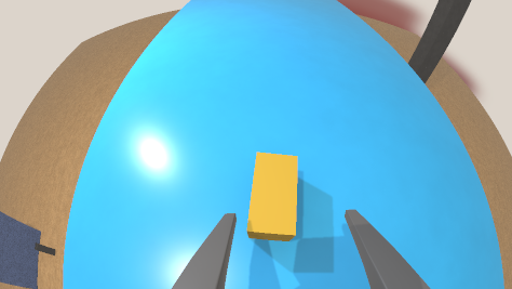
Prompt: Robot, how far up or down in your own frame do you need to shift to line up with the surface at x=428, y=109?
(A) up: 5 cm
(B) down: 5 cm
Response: A

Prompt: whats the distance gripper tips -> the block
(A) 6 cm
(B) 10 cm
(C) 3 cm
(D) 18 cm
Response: C

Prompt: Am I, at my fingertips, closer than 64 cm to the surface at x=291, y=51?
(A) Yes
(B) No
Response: A

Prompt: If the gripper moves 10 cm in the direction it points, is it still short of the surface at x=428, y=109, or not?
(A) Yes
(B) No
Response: A

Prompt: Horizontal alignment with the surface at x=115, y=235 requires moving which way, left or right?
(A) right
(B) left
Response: B

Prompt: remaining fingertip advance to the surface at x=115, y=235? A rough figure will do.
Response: 1 cm

